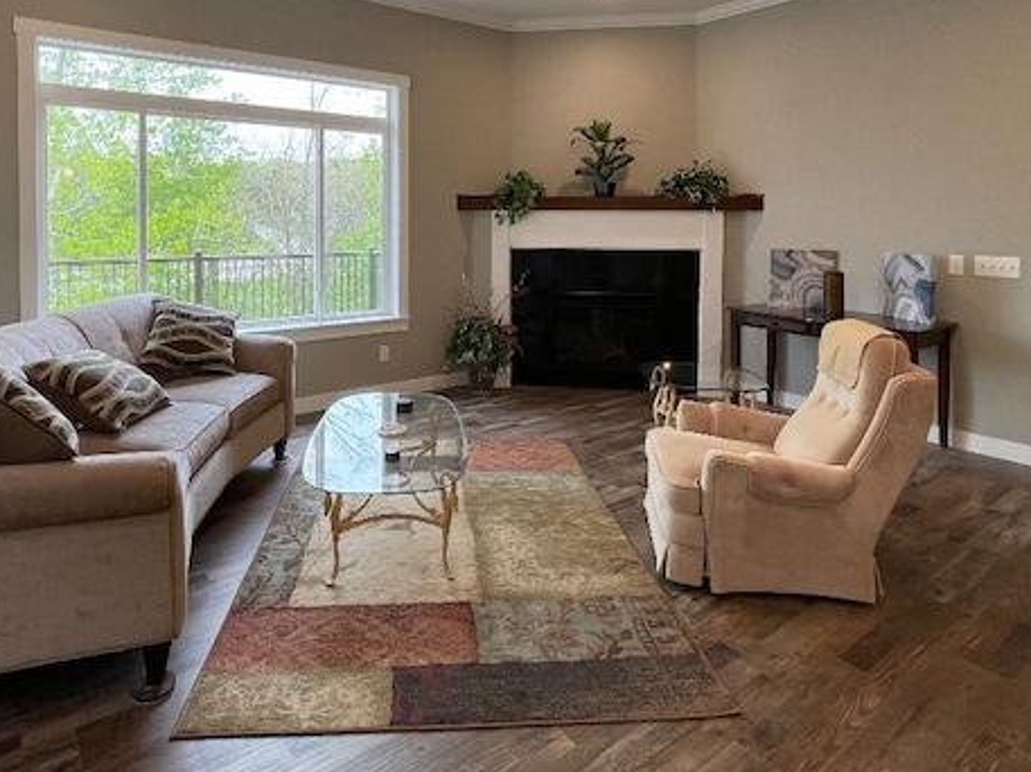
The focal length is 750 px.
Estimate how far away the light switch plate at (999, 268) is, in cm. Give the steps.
Endpoints: (973, 265), (1020, 267)
Real size ≈ 27.6 cm
Size in the image = √((1020 - 973)² + (267 - 265)²) = 47 px
Distance from the camera = focal length × real size / size in the image = 750 × 27.6 / 47 = 440.4 cm
